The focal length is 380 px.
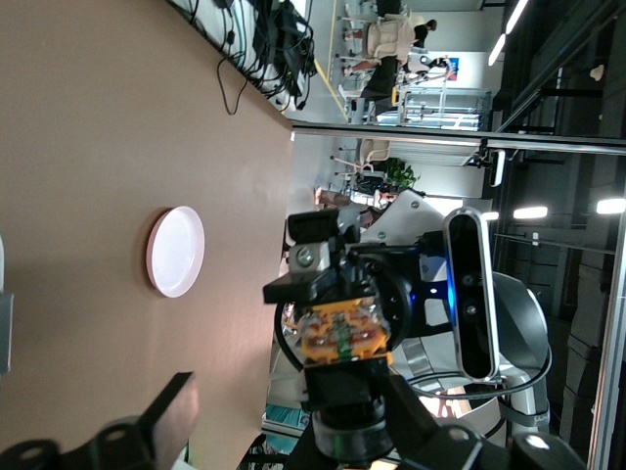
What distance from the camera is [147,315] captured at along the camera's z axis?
0.717 metres

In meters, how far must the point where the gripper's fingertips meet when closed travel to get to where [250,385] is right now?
1.213

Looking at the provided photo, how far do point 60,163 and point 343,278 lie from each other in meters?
0.526

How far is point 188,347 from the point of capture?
34.21 inches

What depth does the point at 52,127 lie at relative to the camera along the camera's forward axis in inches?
19.54

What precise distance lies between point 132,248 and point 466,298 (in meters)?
0.616

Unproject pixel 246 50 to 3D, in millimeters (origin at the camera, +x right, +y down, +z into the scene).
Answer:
(-178, -487, 972)

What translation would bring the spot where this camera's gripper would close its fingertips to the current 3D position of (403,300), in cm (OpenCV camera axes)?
(5.7, -2.9, 4.0)

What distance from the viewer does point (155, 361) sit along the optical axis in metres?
0.753

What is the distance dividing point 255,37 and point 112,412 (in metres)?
0.937

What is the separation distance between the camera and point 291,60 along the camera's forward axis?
4.041 ft

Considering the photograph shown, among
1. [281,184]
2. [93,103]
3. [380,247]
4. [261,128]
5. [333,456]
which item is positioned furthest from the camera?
[281,184]

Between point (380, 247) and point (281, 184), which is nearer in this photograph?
point (380, 247)

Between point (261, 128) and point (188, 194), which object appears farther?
point (261, 128)

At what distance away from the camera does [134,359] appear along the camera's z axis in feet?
2.283

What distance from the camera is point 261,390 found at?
4.548 ft

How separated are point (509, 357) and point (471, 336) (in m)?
0.094

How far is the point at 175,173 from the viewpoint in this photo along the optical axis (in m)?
0.755

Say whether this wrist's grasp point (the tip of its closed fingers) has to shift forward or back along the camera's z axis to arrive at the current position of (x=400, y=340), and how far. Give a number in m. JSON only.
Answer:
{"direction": "forward", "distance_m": 0.046}

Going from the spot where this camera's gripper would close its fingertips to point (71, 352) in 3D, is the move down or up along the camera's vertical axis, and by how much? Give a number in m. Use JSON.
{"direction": "down", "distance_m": 0.108}

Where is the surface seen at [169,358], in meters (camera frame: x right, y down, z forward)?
(-0.311, 0.253, 0.800)

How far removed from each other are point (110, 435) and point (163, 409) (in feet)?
0.062

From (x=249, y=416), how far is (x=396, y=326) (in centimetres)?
125.3

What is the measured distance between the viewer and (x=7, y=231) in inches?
17.89

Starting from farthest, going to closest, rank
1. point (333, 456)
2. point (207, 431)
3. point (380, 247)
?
point (207, 431)
point (380, 247)
point (333, 456)

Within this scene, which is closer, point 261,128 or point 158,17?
point 158,17

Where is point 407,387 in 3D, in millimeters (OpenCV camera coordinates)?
(33, 53, 136)
